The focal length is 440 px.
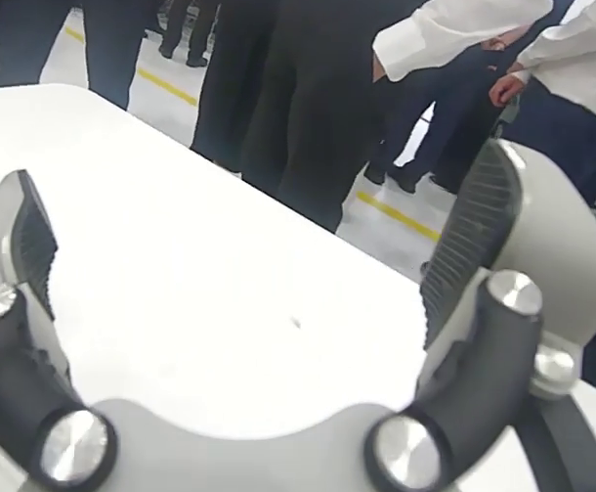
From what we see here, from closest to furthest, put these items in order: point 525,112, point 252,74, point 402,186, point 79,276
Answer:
point 79,276, point 525,112, point 252,74, point 402,186

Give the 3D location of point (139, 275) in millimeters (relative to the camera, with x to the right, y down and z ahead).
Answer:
(-149, 24, 405)

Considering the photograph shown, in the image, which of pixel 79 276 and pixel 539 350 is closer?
pixel 539 350

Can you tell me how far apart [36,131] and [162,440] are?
0.577 m

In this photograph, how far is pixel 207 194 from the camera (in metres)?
0.557

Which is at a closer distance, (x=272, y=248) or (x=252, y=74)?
(x=272, y=248)

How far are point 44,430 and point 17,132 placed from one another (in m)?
0.561

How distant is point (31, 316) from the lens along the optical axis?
7.8 centimetres

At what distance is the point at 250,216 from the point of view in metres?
0.556

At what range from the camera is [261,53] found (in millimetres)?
1608

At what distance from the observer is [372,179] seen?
257.3cm

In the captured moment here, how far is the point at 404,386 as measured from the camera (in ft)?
1.450

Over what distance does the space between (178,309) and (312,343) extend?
4.97 inches

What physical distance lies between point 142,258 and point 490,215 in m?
0.383

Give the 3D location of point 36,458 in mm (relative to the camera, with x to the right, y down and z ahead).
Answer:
(-34, 26, 61)

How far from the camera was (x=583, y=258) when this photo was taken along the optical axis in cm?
8.5

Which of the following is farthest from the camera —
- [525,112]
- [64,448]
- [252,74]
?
[252,74]

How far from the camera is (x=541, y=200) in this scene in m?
0.086

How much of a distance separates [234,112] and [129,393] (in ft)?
5.252

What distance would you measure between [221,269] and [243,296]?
0.040m

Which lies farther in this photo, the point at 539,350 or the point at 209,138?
the point at 209,138

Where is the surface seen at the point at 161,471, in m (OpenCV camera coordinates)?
(-0.019, 0.028, 0.064)

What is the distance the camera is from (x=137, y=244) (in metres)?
0.436
